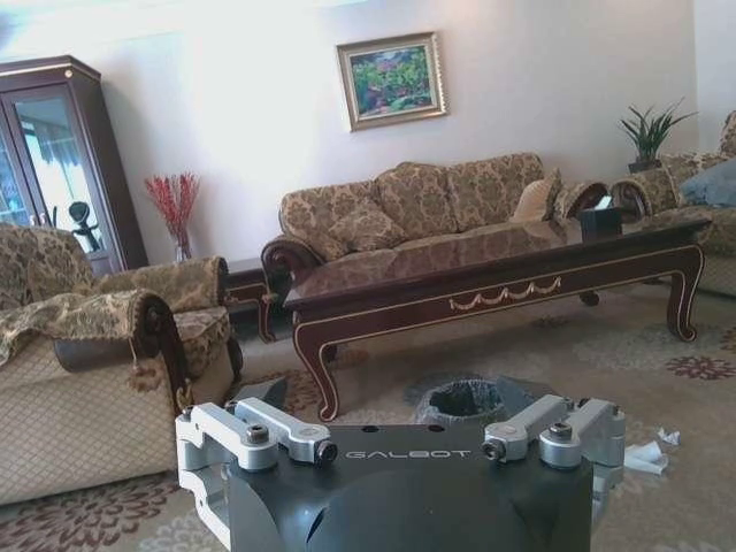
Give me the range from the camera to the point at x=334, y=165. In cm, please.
364 cm
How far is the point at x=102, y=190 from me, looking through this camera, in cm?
311 cm
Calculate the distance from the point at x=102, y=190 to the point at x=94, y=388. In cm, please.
215 cm
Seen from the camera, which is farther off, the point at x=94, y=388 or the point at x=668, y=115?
the point at x=668, y=115
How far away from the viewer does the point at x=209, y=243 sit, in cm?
364 cm
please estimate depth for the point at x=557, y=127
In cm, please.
376 cm
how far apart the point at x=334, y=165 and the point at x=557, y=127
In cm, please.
188 cm
